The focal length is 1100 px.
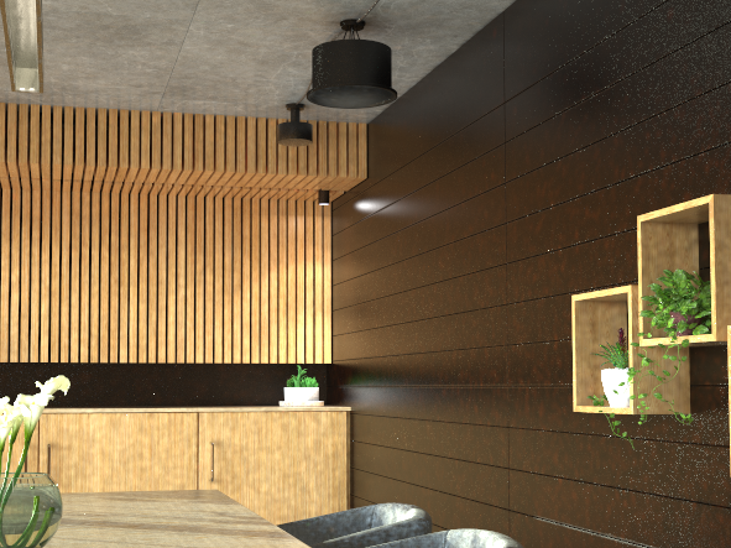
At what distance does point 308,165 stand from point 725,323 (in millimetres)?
5184

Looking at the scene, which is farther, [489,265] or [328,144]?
[328,144]

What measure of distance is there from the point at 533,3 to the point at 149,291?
15.2ft

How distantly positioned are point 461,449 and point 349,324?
2687 mm

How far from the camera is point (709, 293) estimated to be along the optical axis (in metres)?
3.87

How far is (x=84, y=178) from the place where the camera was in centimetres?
852

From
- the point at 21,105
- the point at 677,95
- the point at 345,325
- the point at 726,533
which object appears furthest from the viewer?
the point at 345,325

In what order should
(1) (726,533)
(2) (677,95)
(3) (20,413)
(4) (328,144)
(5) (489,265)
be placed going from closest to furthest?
(3) (20,413)
(1) (726,533)
(2) (677,95)
(5) (489,265)
(4) (328,144)

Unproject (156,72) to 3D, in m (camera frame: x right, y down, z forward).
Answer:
(-1.37, -1.32, 7.20)

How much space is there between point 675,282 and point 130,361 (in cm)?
609

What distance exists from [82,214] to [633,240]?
18.5ft

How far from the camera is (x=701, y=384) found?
4172 millimetres

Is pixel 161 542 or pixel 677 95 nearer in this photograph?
pixel 161 542

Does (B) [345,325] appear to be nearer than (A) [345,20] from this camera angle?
No

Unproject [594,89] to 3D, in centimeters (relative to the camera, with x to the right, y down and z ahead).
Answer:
(104, -83, 507)

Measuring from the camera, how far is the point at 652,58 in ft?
15.1

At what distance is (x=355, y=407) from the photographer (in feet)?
28.8

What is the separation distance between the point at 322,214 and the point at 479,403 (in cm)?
395

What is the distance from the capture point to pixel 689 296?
3.82 metres

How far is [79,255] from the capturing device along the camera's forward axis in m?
9.25

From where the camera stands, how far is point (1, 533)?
10.3 ft

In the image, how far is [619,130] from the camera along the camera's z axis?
4.84 metres

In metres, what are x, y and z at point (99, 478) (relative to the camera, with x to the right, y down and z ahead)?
(-2.05, 1.57, 8.33)
